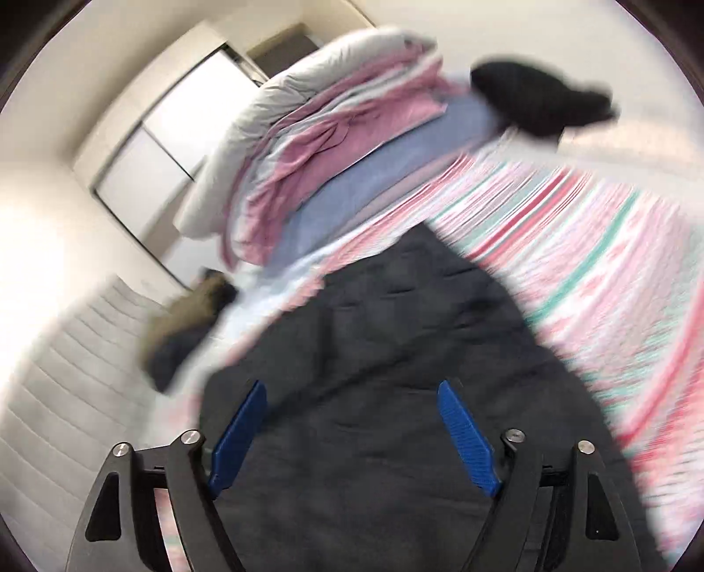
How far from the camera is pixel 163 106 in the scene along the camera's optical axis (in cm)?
137.7

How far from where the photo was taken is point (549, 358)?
0.187 m

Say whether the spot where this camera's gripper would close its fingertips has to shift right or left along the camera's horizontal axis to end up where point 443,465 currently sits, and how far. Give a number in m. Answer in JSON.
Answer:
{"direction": "right", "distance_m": 0.077}

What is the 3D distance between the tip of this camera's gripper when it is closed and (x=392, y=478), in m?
0.152

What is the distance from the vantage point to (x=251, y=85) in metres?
1.535

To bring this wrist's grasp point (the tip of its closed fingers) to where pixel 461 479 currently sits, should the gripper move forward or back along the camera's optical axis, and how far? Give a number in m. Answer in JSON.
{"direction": "forward", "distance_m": 0.047}

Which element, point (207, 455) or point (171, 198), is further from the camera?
point (171, 198)

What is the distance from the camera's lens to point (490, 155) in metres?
0.532

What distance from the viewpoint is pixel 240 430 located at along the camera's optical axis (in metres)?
0.079

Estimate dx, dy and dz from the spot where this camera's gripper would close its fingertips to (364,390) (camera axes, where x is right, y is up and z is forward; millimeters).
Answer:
(13, -58, 163)

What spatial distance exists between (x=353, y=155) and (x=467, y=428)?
66.7cm

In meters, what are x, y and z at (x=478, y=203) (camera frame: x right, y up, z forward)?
(0.236, 0.187, 0.442)

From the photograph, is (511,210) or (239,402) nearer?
(239,402)

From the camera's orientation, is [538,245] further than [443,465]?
Yes

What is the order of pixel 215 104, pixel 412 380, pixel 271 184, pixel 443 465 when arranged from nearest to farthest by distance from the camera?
pixel 443 465
pixel 412 380
pixel 271 184
pixel 215 104

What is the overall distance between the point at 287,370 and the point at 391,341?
0.195m

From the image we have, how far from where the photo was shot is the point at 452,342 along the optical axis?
0.818ft

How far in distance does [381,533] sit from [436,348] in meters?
0.189

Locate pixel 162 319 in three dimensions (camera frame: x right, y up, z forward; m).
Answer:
(-0.844, -0.066, 1.005)

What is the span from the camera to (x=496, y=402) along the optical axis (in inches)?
7.58

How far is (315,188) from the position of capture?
0.659m

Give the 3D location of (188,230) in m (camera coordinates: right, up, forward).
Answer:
(-0.476, 0.216, 0.671)

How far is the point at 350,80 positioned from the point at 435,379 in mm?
688

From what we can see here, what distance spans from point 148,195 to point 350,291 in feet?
7.629

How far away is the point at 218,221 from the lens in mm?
691

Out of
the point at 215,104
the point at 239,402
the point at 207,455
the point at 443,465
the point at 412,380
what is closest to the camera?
the point at 207,455

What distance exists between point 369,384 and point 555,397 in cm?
19.3
